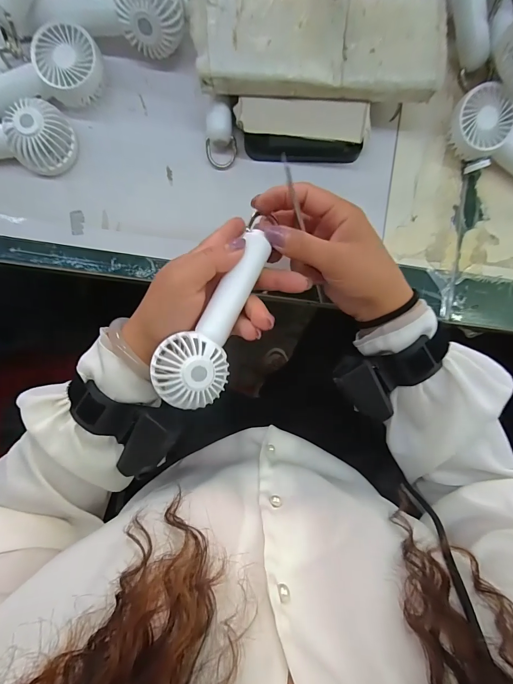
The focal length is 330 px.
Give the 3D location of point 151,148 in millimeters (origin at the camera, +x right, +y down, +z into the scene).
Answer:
(-104, -184, 360)

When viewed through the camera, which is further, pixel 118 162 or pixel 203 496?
pixel 118 162

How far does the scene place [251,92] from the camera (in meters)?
0.322

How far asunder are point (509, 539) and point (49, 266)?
46.3 centimetres

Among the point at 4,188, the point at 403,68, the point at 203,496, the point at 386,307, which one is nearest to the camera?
the point at 203,496

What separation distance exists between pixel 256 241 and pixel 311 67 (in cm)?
17.1

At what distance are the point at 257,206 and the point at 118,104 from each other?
0.683 ft

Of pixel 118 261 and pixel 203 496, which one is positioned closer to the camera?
pixel 203 496

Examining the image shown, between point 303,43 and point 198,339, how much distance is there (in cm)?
27.3

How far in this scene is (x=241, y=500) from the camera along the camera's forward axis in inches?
9.29

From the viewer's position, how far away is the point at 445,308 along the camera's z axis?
13.87 inches

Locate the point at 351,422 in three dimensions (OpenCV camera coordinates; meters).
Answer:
(0.107, 0.096, 0.351)

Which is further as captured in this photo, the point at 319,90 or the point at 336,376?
the point at 319,90

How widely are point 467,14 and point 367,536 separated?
1.547ft

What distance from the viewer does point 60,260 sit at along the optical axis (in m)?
0.340

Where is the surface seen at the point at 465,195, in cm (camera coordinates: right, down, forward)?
(21.9, -14.5, 36.3)

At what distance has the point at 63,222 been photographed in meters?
0.346

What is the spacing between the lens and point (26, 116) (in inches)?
12.65

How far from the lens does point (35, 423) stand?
0.839 ft

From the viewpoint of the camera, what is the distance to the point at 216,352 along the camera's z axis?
0.246 m

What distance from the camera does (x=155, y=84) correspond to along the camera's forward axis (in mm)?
362

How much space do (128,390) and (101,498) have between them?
0.136 m

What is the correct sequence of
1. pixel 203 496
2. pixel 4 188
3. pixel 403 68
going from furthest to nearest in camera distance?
1. pixel 4 188
2. pixel 403 68
3. pixel 203 496
